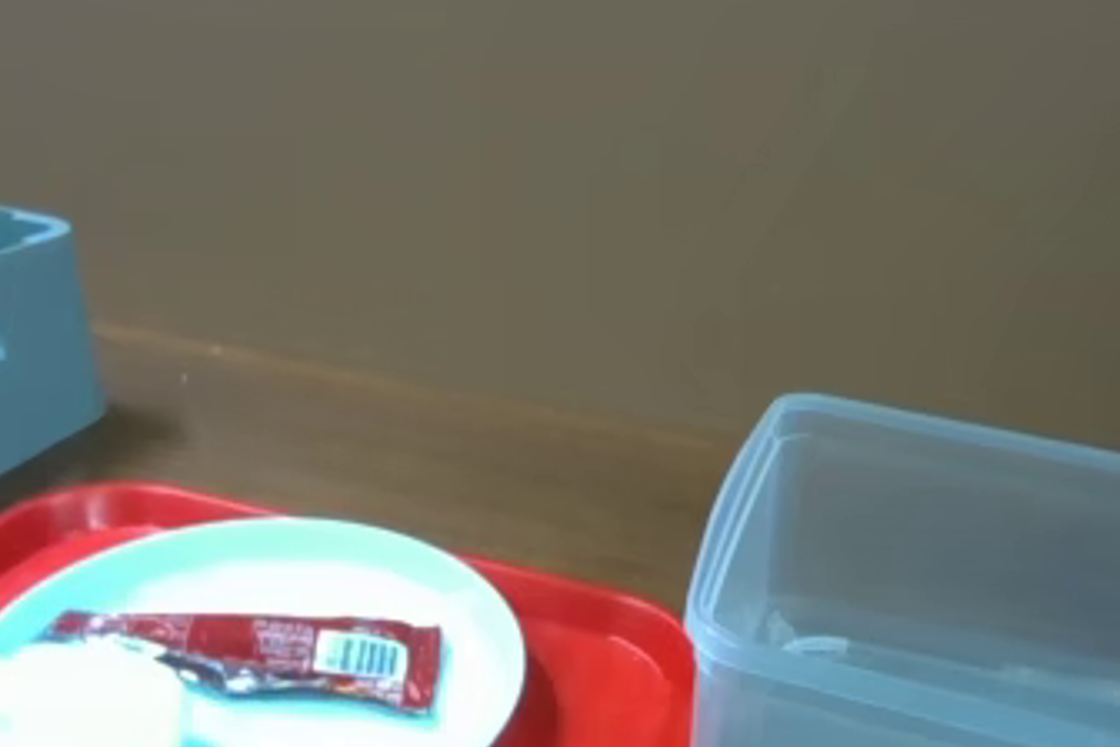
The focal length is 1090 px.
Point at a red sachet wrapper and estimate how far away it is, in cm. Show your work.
Location: (248, 655)
Edges: (45, 632), (436, 670)
Size in the image = sqrt((436 - 45)^2 + (670 - 632)^2) = 393 px
True size: about 13.8 cm
Distance = focal length * true size / size in the image = 1090 * 13.8 / 393 = 38.3 cm
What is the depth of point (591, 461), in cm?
58.7
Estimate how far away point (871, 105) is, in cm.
54.2
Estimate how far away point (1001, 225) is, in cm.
55.2
